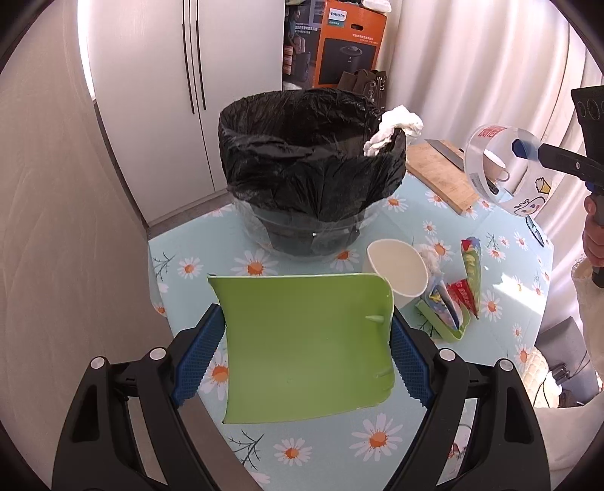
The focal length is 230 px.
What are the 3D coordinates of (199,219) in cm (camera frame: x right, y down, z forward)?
(-17.9, -4.6, 38.3)

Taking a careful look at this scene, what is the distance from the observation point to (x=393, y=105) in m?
1.067

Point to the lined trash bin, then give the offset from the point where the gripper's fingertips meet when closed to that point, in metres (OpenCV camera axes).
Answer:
(313,158), offset (0.010, -0.102, 0.041)

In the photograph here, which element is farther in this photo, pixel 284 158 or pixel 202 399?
pixel 202 399

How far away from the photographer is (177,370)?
0.212 ft

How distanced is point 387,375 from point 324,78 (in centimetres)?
124.3

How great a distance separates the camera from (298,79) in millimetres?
1031

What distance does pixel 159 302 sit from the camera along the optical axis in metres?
0.295

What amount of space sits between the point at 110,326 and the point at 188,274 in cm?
31.3

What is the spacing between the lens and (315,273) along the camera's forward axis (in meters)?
0.341

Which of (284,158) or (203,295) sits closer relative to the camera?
(284,158)

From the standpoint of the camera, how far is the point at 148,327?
59.4 cm

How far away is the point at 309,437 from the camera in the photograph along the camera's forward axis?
0.198 metres

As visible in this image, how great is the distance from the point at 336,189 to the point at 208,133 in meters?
1.185

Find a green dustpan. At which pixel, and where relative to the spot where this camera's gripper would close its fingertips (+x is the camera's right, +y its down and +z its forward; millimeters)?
[302,343], offset (1, 16, -18)

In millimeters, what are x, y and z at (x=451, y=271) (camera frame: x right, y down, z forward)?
(267, 47, 350)

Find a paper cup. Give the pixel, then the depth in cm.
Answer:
(396, 270), 25.6 cm

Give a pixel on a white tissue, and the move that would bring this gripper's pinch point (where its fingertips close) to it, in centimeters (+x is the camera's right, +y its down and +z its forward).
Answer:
(402, 117), offset (13.6, -20.6, 12.5)

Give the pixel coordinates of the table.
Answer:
(528, 241)

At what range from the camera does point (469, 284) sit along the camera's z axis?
0.842 feet

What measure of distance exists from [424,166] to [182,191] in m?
1.289

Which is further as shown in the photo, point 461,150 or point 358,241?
point 461,150
